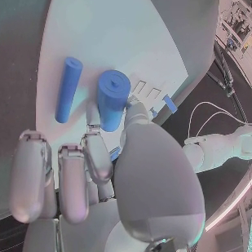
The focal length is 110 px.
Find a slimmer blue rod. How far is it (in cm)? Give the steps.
Location: (67, 87)
Endpoints: (62, 123), (74, 59)
Apparent span = √((74 − 62)² + (123 − 59)²) = 65 px
Actual span ≈ 4.9 cm
Distance from the camera = focal length × actual span ÷ apparent span = 110 × 4.9 ÷ 65 = 8.3 cm
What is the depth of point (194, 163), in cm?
32.3
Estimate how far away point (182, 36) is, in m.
0.134
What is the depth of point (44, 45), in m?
0.055
